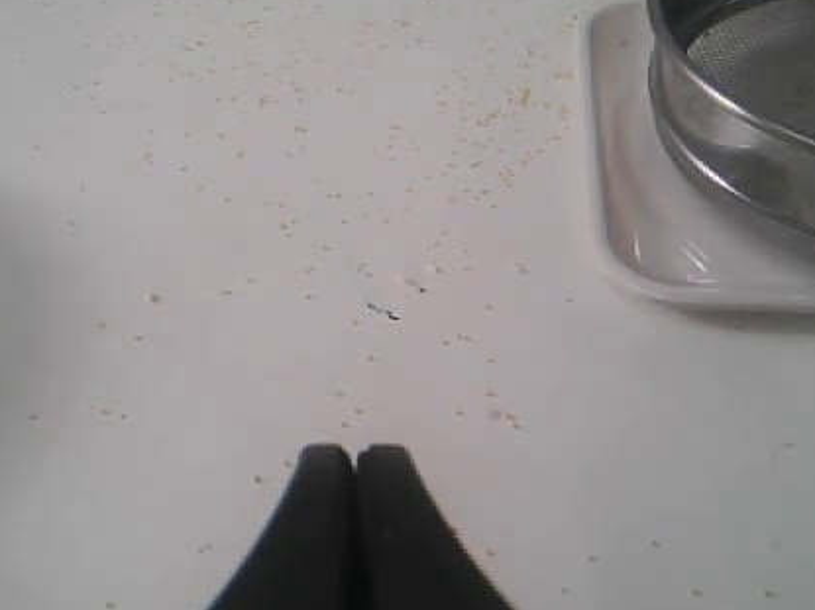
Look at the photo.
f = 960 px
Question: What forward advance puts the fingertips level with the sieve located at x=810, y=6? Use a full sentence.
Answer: The approach-axis offset between the TCP and the sieve located at x=810, y=6 is 32.0 cm.

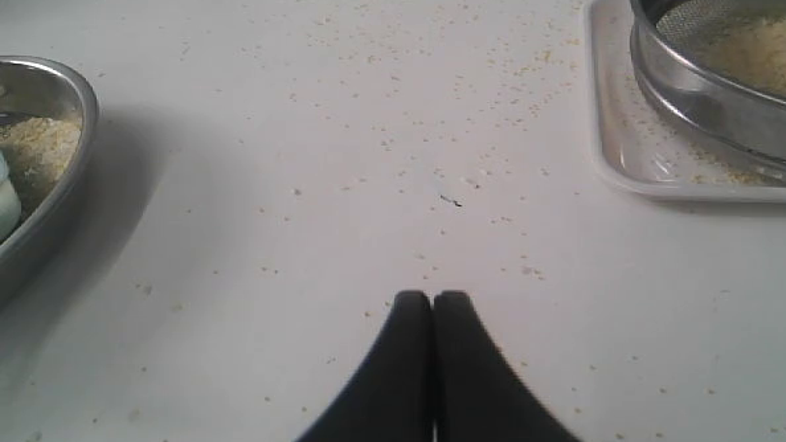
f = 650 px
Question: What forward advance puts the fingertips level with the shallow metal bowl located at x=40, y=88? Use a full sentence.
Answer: The approach-axis offset between the TCP and the shallow metal bowl located at x=40, y=88 is 28.4 cm.

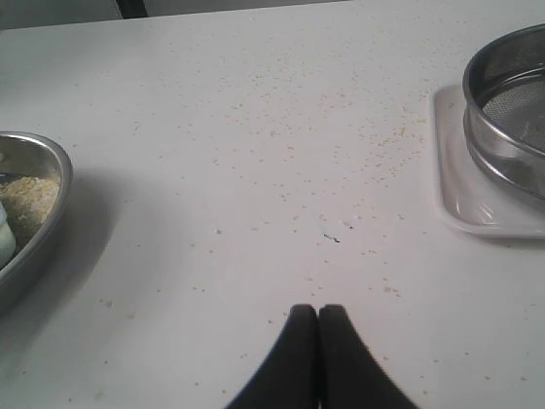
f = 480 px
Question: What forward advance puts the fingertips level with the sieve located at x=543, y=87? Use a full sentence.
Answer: The approach-axis offset between the TCP and the sieve located at x=543, y=87 is 32.0 cm.

